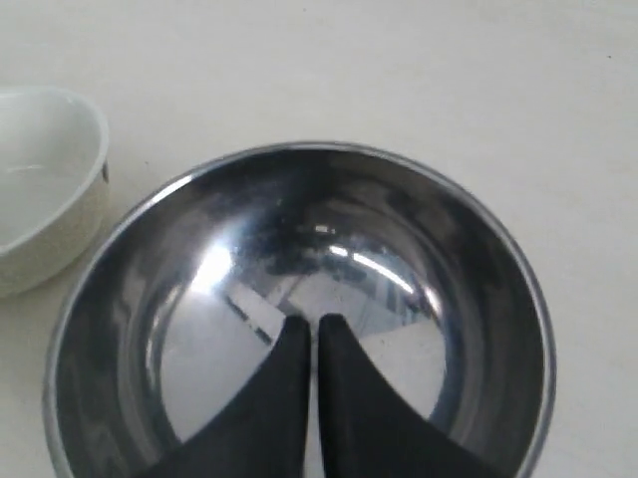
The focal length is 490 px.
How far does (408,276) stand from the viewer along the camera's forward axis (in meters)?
0.21

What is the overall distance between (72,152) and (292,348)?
0.784 feet

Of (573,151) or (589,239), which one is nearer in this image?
(589,239)

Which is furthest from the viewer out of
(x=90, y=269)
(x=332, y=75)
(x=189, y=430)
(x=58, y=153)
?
(x=332, y=75)

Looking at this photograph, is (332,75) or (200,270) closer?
(200,270)

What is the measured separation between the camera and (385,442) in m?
0.07

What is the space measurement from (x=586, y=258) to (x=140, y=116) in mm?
286

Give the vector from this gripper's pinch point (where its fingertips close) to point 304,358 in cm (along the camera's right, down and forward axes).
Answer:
(-0.2, -0.5, -2.6)

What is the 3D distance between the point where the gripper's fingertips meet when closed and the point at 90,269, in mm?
79

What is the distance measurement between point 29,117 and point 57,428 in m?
0.20

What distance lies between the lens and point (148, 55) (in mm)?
394

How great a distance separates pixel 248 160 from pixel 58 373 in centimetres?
8.9

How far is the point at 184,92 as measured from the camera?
356mm

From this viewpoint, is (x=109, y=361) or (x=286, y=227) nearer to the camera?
(x=109, y=361)

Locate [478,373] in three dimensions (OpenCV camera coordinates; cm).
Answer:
(6.1, 5.8, 18.6)

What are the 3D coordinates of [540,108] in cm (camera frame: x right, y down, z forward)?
(14.2, -7.1, 31.5)

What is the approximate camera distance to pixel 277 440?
6.8cm

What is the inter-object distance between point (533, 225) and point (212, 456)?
0.747 feet

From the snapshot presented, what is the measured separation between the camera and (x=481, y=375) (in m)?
0.18

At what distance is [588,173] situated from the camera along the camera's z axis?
274mm

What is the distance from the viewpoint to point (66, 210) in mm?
208

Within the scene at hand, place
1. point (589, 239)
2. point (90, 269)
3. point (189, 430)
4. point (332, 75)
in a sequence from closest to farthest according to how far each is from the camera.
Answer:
1. point (90, 269)
2. point (189, 430)
3. point (589, 239)
4. point (332, 75)

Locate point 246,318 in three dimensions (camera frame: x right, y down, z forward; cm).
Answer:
(-3.1, 4.3, 21.2)

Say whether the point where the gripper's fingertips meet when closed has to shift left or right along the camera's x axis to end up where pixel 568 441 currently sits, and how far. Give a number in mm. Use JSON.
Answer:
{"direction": "right", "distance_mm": 94}

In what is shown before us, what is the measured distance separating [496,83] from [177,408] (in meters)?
0.28

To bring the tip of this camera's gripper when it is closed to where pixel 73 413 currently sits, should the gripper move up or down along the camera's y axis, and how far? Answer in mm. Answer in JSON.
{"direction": "down", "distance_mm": 22}

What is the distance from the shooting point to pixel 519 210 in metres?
0.26
